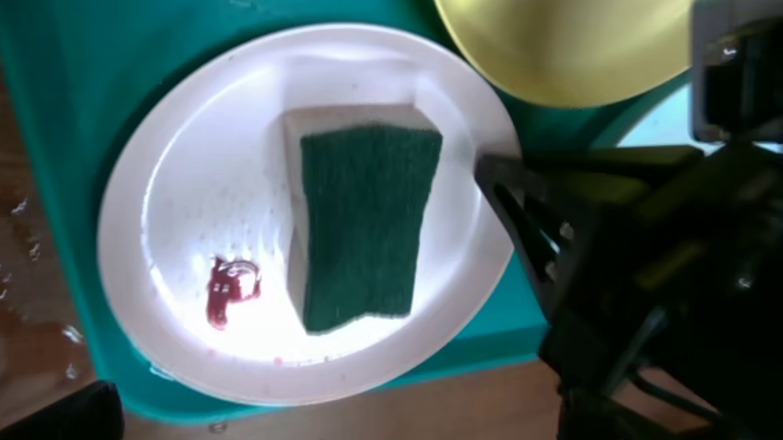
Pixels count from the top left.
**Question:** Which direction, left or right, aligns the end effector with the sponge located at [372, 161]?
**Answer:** My answer: right.

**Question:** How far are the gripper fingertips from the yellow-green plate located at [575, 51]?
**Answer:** Looks like 192 mm.

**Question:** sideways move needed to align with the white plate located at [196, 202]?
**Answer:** Close to 60 mm left.

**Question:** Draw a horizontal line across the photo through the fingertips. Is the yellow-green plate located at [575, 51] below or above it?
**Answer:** The yellow-green plate located at [575, 51] appears above the fingertips in the photo.

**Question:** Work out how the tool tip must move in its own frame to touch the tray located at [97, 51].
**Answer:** In the end effector's own frame, reaching the tray located at [97, 51] takes a move of 82 mm left, 65 mm up and 94 mm forward.

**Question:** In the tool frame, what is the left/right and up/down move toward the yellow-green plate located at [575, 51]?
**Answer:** Go 106 mm right and 62 mm up.

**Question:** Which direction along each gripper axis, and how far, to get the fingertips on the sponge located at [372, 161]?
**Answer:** Move the gripper 12 mm right, 27 mm up and 93 mm forward.

